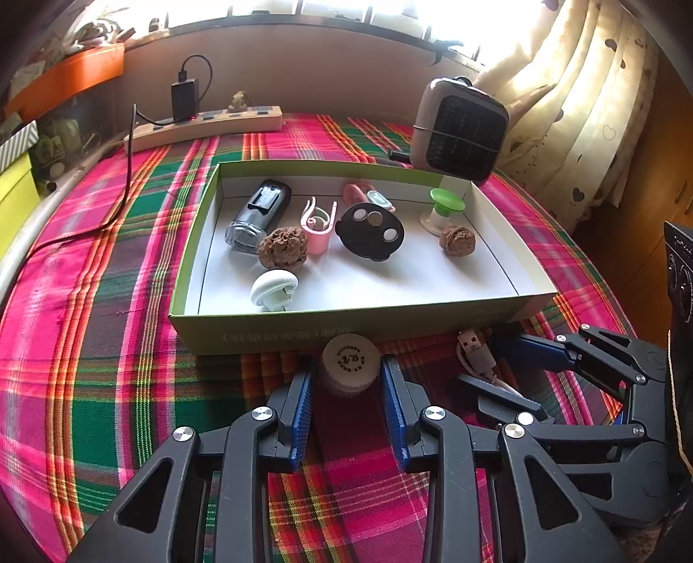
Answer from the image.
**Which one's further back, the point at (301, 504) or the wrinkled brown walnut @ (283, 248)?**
the wrinkled brown walnut @ (283, 248)

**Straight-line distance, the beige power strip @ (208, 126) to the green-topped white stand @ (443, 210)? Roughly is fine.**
34 cm

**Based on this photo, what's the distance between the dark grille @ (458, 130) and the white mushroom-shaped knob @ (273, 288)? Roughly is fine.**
28 cm

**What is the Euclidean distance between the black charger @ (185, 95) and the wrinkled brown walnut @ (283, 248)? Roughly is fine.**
34 cm

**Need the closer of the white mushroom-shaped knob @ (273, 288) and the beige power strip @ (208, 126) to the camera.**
the white mushroom-shaped knob

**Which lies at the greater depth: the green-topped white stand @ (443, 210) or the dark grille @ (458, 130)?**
the dark grille

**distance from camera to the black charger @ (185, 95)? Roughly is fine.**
25 cm

